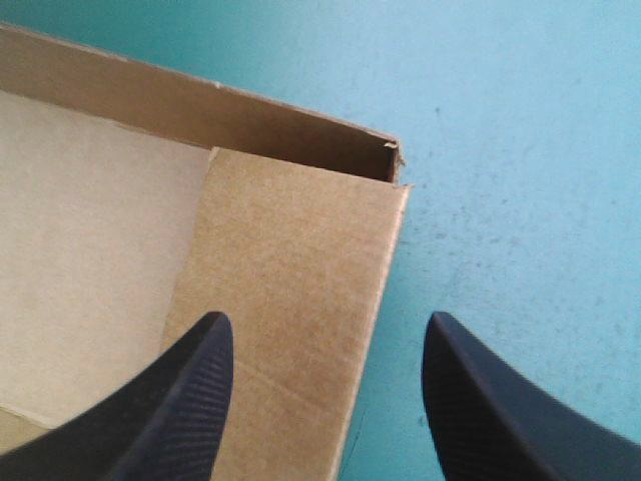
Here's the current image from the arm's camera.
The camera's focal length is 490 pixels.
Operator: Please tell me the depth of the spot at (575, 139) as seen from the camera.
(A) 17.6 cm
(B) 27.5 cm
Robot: B
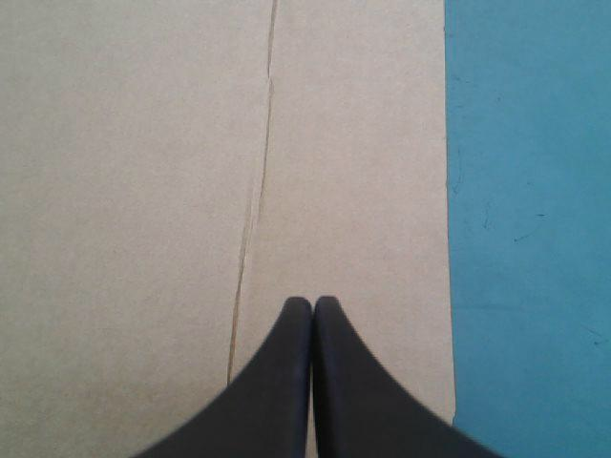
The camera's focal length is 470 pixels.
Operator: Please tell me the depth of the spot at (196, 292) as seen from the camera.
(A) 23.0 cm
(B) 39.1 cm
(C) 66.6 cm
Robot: A
